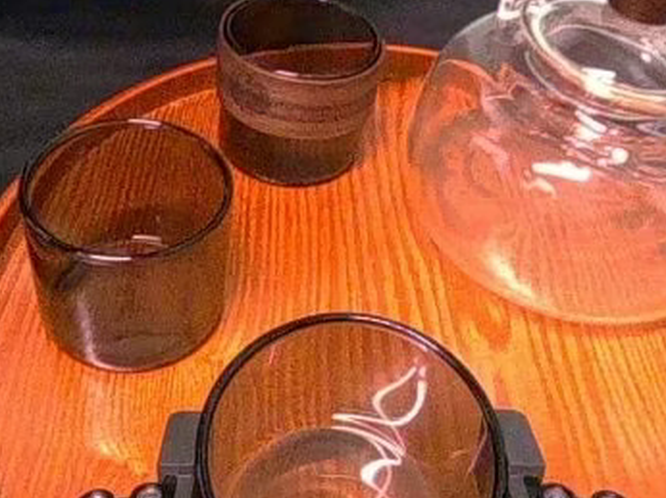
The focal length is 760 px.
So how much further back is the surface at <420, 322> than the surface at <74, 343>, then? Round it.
0.04 m
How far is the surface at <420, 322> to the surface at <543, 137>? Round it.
0.08 m
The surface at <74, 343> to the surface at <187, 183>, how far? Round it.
0.07 m
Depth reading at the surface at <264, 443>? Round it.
0.20 m
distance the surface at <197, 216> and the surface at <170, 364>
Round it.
0.06 m
